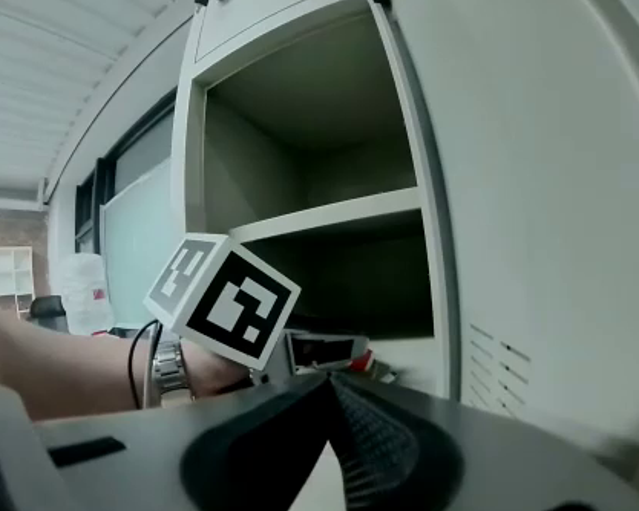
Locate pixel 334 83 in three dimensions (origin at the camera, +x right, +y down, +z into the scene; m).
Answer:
(0.021, -0.267, 0.312)

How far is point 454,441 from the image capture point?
0.042 meters

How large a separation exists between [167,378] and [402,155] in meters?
0.613

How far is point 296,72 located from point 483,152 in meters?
0.299

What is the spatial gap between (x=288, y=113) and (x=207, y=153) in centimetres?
18.7

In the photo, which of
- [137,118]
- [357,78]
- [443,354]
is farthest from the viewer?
[137,118]

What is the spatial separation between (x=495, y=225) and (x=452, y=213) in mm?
52

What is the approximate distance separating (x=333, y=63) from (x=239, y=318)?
1.100 feet

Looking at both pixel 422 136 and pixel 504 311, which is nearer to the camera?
pixel 504 311

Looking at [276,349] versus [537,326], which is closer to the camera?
[537,326]

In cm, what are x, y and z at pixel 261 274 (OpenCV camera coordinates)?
(-3.7, 1.2, 14.5)

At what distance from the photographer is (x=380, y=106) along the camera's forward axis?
0.393 m

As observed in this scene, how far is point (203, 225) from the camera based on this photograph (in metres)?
0.262

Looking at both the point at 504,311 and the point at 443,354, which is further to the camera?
the point at 443,354

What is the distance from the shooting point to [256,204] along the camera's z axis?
393 mm

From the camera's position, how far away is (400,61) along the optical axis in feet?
0.489

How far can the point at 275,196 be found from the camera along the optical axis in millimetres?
461

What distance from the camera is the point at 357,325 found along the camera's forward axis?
0.518 metres

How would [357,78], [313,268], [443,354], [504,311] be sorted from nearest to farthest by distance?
[504,311] → [443,354] → [357,78] → [313,268]

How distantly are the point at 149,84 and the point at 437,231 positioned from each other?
2.322 metres

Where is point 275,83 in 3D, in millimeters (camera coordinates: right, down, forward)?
(-67, -251, 292)

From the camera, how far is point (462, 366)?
0.140 metres

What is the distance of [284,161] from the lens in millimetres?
516
